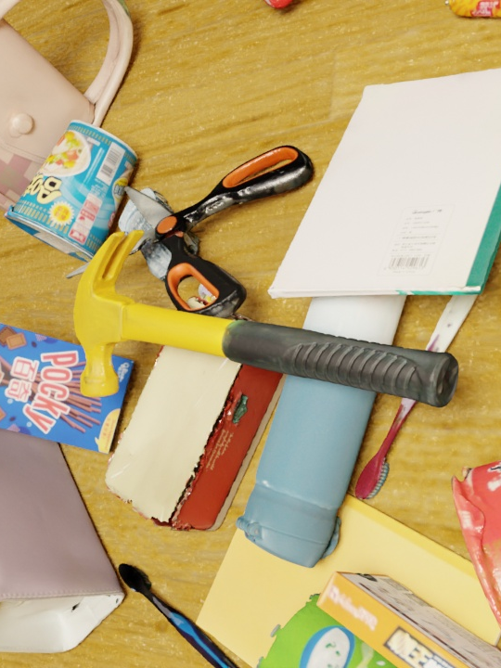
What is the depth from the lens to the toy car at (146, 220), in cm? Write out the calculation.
Edge pixels: (143, 189), (196, 253)
Real size parallel to the image plane ~ 7.4 cm
Apparent size = sqrt((196 - 143)**2 + (253 - 189)**2) = 83 px
Focal length ~ 850 px
Distance from the camera = focal length * real size / apparent size = 850 * 7.4 / 83 = 75.8 cm
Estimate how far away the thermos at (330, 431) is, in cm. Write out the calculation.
Edge pixels: (368, 297), (280, 558)
Real size parallel to the image plane ~ 19.0 cm
Apparent size = sqrt((368 - 280)**2 + (558 - 297)**2) = 275 px
Distance from the camera = focal length * real size / apparent size = 850 * 19.0 / 275 = 58.7 cm
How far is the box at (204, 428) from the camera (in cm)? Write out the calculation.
Edge pixels: (228, 359), (155, 523)
Real size parallel to the image plane ~ 13.8 cm
Apparent size = sqrt((228 - 155)**2 + (523 - 359)**2) = 180 px
Distance from the camera = focal length * real size / apparent size = 850 * 13.8 / 180 = 65.2 cm
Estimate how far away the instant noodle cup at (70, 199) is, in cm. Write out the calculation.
Edge pixels: (114, 135), (43, 242)
Real size parallel to the image plane ~ 11.9 cm
Apparent size = sqrt((114 - 43)**2 + (242 - 135)**2) = 128 px
Distance from the camera = focal length * real size / apparent size = 850 * 11.9 / 128 = 79.0 cm
